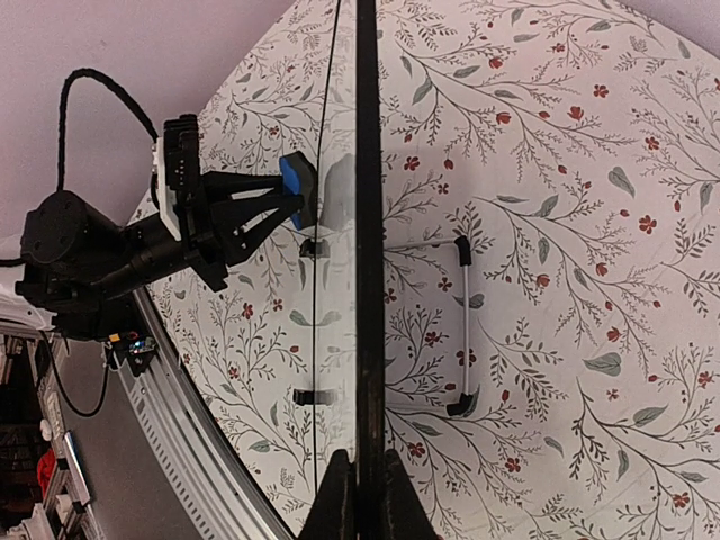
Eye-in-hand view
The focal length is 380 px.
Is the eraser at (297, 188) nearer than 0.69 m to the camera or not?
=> Yes
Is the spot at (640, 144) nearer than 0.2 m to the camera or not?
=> No
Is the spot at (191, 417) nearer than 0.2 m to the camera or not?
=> No
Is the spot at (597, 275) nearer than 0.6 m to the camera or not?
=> Yes
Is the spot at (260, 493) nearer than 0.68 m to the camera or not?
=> Yes
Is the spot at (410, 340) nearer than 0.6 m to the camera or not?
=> Yes
